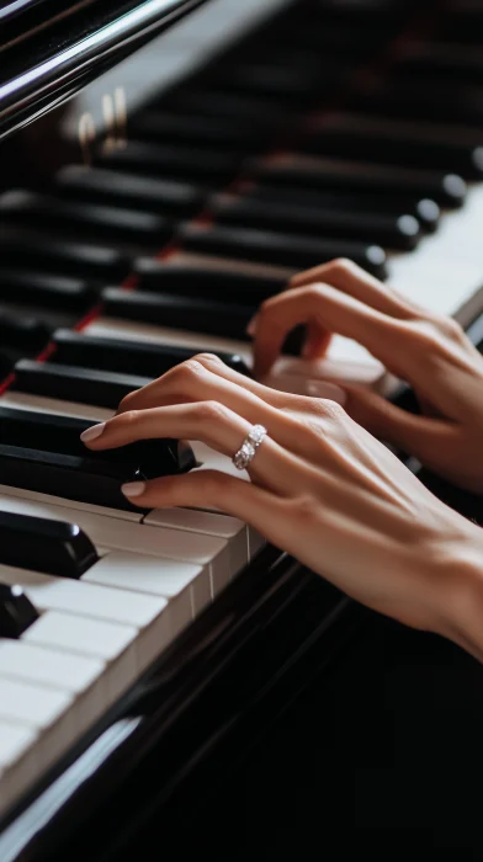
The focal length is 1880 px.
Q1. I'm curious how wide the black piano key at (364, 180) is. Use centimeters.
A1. Roughly 1.1 cm.

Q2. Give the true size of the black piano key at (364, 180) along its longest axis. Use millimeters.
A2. Maybe 85 mm.

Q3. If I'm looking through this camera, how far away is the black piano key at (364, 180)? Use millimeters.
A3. 745 mm or so.

